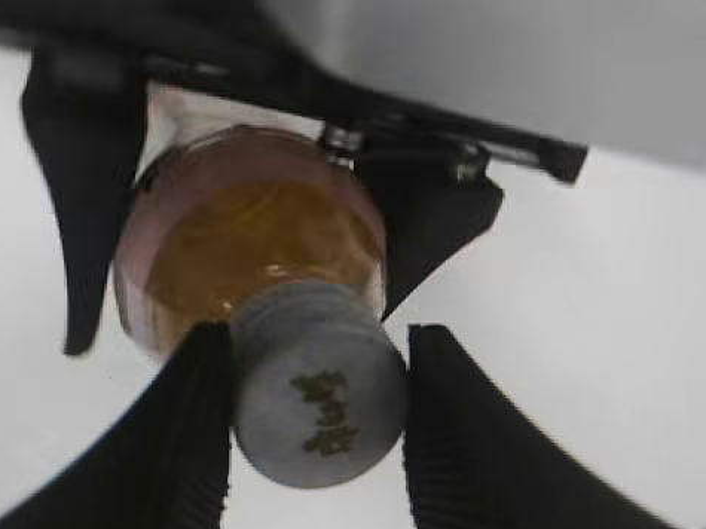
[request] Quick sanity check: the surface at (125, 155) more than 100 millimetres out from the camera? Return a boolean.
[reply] True
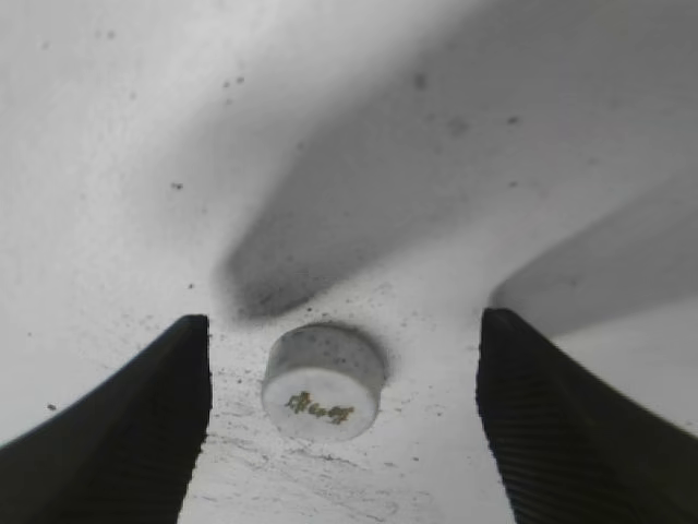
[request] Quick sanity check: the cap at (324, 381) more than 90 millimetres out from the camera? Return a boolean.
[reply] True
